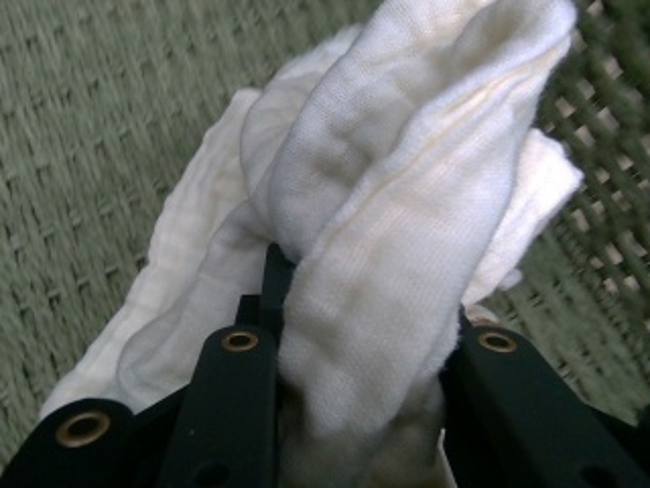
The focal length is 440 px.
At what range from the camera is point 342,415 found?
0.229ft

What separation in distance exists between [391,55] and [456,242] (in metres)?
0.042

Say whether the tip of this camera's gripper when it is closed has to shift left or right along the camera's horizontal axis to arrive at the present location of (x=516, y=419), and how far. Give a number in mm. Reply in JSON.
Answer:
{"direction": "right", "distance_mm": 20}

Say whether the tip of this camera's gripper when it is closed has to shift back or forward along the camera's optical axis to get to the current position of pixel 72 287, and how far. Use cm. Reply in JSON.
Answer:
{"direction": "forward", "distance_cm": 3.1}

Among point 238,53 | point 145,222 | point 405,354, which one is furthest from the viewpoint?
point 238,53

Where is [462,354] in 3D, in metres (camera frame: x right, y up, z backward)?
(0.022, -0.018, -0.073)

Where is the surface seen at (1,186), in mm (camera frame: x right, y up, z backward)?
(-115, 21, -149)

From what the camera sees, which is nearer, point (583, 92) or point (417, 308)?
point (417, 308)

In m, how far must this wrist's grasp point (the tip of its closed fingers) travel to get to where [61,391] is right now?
0.083

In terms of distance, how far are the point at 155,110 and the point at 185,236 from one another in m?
0.058

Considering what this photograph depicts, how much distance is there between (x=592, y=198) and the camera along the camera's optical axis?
0.155 metres

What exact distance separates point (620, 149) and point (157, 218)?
15.2cm

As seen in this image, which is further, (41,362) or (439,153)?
(41,362)

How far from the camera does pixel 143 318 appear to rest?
12.7cm

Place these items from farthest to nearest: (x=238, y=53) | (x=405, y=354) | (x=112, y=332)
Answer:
(x=238, y=53), (x=112, y=332), (x=405, y=354)

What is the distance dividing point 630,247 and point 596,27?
0.070m

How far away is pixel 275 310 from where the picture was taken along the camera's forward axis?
8.1 centimetres

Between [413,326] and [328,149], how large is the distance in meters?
0.041

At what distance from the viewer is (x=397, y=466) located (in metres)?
0.076

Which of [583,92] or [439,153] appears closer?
[439,153]

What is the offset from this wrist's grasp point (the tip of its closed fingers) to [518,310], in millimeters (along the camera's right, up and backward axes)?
(66, -18, -51)

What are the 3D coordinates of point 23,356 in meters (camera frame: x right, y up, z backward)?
(-0.098, -0.037, -0.136)

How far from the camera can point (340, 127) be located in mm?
89

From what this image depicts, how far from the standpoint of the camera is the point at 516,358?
2.80 inches

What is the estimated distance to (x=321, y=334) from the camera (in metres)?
0.072

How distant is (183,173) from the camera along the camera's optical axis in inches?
6.17

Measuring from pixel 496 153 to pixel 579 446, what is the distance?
43 mm
